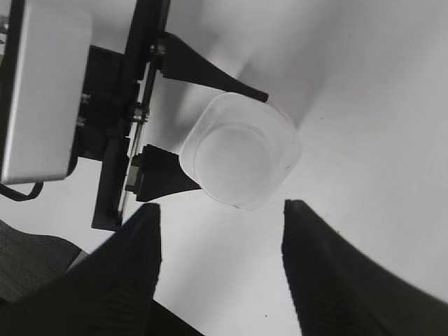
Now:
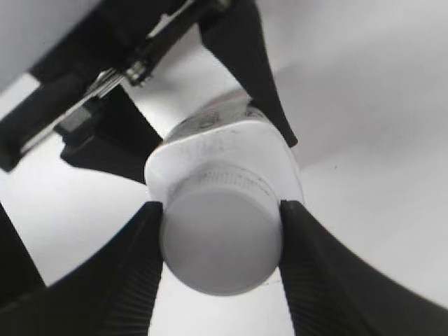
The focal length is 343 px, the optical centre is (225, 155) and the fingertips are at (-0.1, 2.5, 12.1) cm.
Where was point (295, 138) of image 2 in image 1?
[264, 94]
